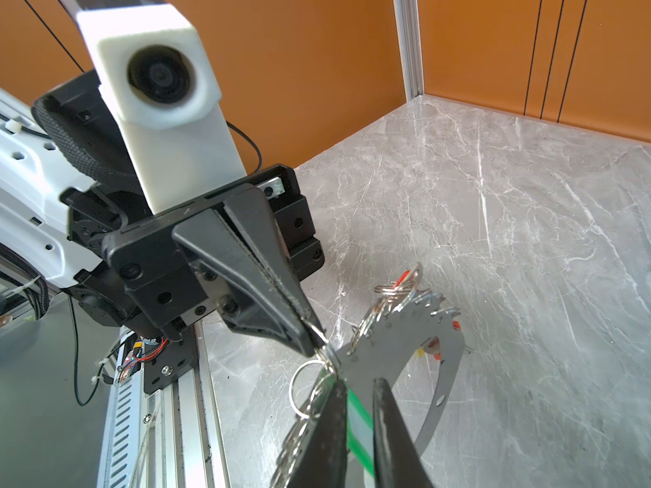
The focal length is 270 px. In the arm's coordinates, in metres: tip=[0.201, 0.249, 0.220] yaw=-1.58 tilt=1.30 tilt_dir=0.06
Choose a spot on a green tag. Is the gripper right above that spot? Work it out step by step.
Green tag: pixel (358, 419)
Spot straight below the gripper: (418, 486)
Error right in the image ≈ 0.000 m
Error up in the image ≈ -0.007 m, ignoring height (the point only appears above the landing spot because of the viewpoint)
Image right, in the arm's axes = (cos(yaw), sin(yaw)) = (cos(-1.58), sin(-1.58)) = (-0.009, -1.000)
Image up, in the arm's axes = (-sin(yaw), cos(yaw)) = (1.000, -0.009)
Move = error right × image right + error up × image up = 0.000 × (-0.009, -1.000) + (-0.007) × (1.000, -0.009) = (-0.007, 0.000) m
Target = tip + move = (0.201, 0.249) + (-0.007, 0.000) = (0.194, 0.249) m
Distance to move = √((-0.007)² + 0.000²) = 0.007 m
Lined up (within 0.02 m)? 0.007 < 0.02, so yes
